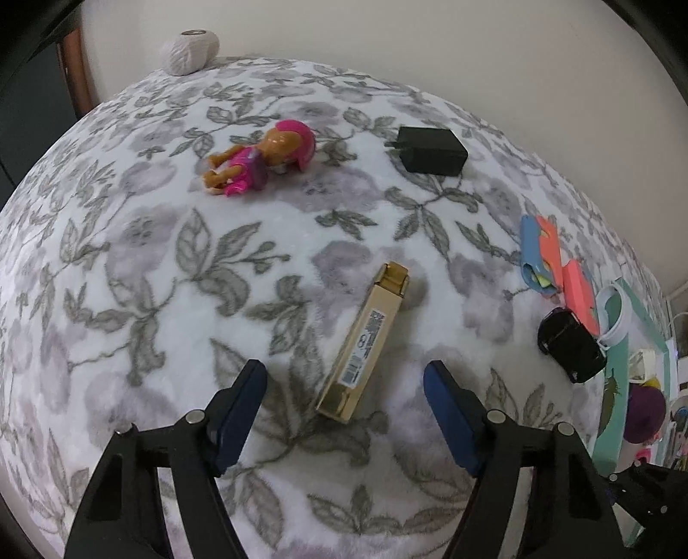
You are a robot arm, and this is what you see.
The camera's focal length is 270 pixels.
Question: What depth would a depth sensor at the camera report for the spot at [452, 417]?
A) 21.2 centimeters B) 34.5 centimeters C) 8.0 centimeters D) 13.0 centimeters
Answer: C

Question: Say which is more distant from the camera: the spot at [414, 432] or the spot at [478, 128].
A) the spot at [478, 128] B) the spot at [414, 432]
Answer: A

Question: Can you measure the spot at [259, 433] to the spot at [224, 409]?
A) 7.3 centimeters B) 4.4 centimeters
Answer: B

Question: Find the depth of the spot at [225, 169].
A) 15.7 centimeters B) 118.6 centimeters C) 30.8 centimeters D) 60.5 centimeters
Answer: A

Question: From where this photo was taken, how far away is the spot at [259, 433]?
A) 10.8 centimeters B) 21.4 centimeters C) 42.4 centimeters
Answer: A

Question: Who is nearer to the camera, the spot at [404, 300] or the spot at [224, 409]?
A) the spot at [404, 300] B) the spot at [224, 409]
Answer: B

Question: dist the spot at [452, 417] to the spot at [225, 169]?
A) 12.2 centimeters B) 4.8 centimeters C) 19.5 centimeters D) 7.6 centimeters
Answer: C

